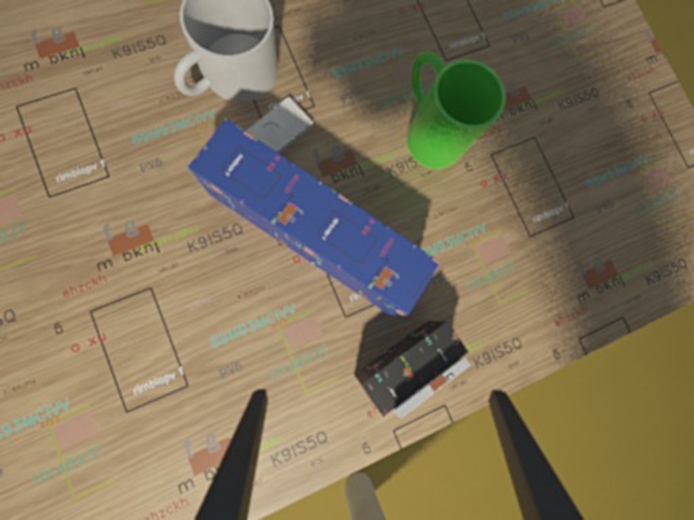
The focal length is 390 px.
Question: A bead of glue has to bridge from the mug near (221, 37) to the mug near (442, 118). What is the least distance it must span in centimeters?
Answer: 14 cm.

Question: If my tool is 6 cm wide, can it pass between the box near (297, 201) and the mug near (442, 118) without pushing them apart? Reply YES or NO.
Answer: YES.

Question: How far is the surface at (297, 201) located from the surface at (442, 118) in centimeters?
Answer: 15 cm.

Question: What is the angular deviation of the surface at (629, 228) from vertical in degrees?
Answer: 90 deg.

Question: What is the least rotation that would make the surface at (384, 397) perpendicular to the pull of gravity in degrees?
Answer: 0 deg.

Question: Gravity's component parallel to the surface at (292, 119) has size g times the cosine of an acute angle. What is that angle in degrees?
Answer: 90 deg.

